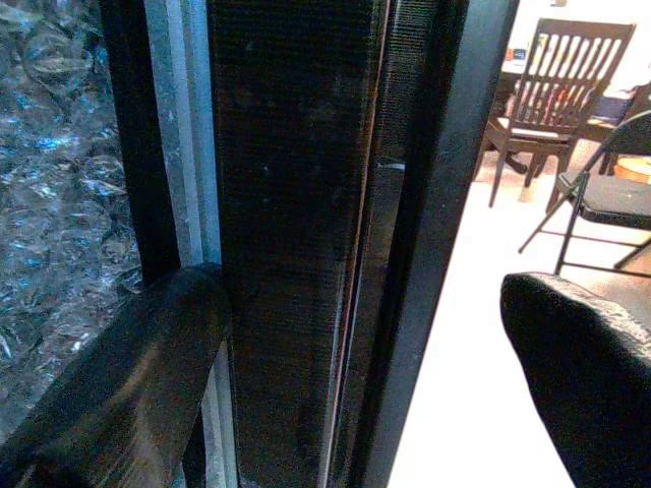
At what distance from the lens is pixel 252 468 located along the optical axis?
127mm

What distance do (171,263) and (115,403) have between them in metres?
0.043

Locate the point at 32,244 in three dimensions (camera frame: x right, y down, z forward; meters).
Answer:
(-0.064, 0.001, 0.089)

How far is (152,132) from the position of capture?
0.265ft

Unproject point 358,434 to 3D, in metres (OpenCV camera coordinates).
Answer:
(0.011, 0.064, 0.136)

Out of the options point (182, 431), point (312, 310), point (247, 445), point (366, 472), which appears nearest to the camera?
point (182, 431)

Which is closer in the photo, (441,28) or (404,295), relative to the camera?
(441,28)

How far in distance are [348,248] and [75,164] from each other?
60mm

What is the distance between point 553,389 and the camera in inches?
3.14

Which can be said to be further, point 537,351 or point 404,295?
point 404,295

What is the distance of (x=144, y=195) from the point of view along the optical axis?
0.088 meters

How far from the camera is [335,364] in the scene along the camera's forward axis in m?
0.105

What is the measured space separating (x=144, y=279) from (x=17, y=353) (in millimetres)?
37

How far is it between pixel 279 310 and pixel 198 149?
0.133ft

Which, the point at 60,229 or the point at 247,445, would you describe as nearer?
the point at 60,229

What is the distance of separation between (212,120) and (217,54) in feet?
0.041

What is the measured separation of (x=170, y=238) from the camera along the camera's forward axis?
0.091 metres

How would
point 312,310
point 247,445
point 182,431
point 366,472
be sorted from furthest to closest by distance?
point 366,472
point 247,445
point 312,310
point 182,431

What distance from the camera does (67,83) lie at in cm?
7.6

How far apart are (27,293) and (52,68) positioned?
51mm

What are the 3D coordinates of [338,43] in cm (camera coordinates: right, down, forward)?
(0.2, -3.4, 7.0)

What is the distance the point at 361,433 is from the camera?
0.136m

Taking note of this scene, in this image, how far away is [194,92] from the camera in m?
0.078
